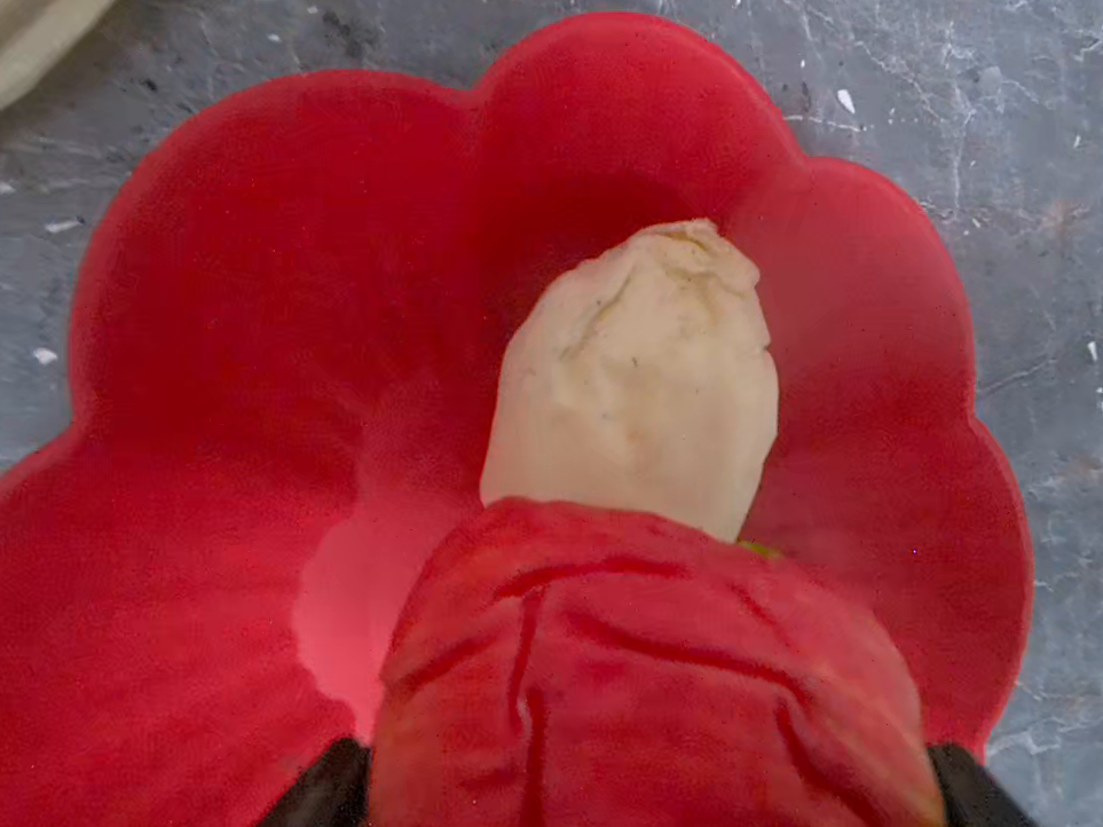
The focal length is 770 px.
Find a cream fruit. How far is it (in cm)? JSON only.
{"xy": [645, 375], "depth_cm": 14.8}
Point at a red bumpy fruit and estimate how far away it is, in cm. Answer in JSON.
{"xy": [645, 778], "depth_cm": 7.2}
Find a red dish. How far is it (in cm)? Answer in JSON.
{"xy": [135, 481], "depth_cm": 13.5}
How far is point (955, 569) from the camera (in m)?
0.232
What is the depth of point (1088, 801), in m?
0.318
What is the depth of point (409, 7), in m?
0.203
